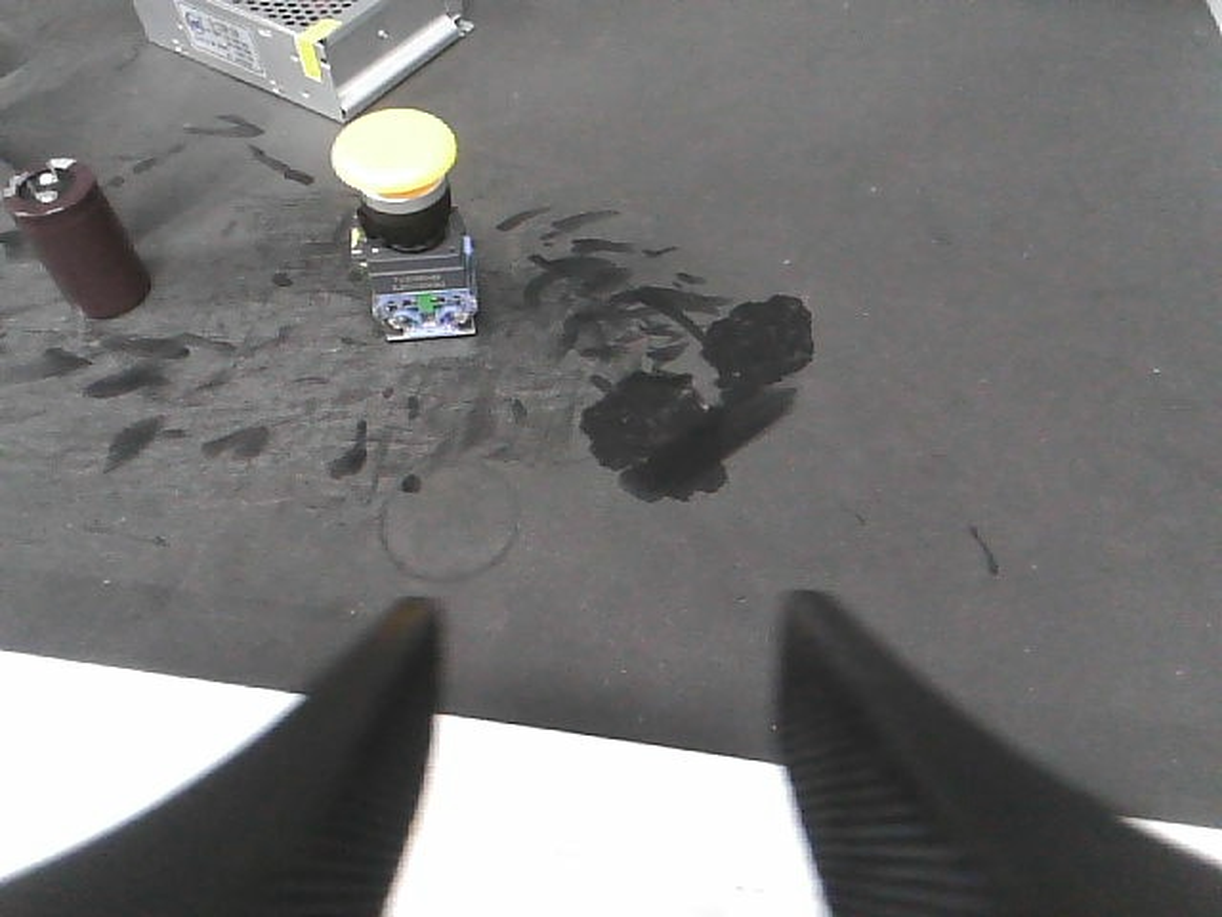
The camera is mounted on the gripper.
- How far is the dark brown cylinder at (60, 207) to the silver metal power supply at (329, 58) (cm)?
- about 13.9 centimetres
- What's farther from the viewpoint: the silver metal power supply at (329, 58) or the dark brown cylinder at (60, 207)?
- the silver metal power supply
